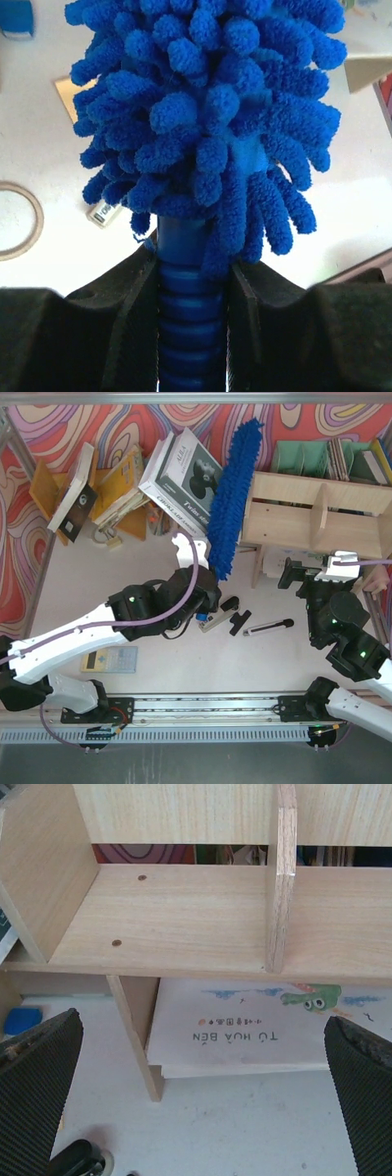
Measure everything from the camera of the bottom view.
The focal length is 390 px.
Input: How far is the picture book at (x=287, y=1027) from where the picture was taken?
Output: 39.0 cm
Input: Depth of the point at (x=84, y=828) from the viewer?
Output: 36.7 cm
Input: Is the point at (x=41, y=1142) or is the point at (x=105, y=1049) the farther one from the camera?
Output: The point at (x=105, y=1049)
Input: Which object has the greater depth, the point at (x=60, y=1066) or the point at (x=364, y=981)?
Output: The point at (x=364, y=981)
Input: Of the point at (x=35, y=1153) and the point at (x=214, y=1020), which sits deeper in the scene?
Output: The point at (x=214, y=1020)
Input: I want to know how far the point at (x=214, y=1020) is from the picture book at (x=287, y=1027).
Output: 7.4 cm
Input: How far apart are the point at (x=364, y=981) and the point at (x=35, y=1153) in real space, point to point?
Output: 25.2 cm
